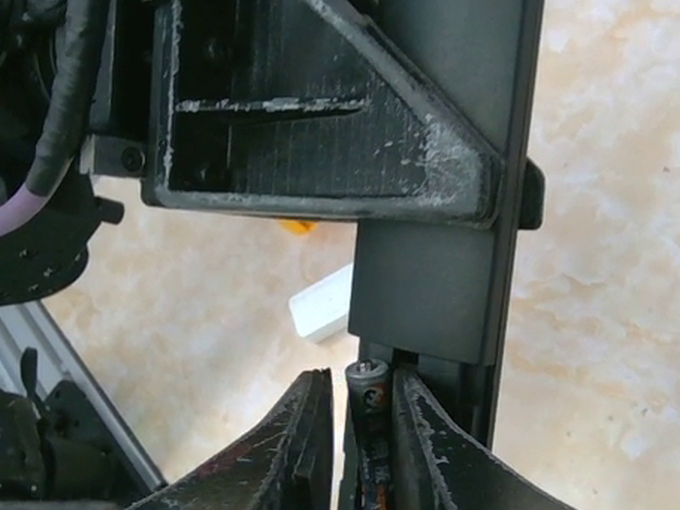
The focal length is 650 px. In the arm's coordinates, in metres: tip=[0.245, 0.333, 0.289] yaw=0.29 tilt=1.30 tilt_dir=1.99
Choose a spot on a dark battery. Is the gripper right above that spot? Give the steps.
Dark battery: at (371, 446)
Going straight down, the gripper lands at: (359, 382)
Gap right in the image: about 0.002 m
Gap up in the image: about -0.014 m
Image right, in the arm's axes = (cos(yaw), sin(yaw)) = (cos(0.29), sin(0.29)) = (0.958, 0.286)
Image up, in the arm's axes = (-sin(yaw), cos(yaw)) = (-0.286, 0.958)
Move = gap right * image right + gap up * image up = 0.002 * (0.958, 0.286) + (-0.014) * (-0.286, 0.958) = (0.006, -0.013) m
Target = tip + move = (0.245, 0.333) + (0.006, -0.013) = (0.251, 0.320) m
Distance to move = sqrt(0.006^2 + (-0.013)^2) = 0.014 m
Lined up (within 0.02 m)? 0.014 < 0.02, so yes
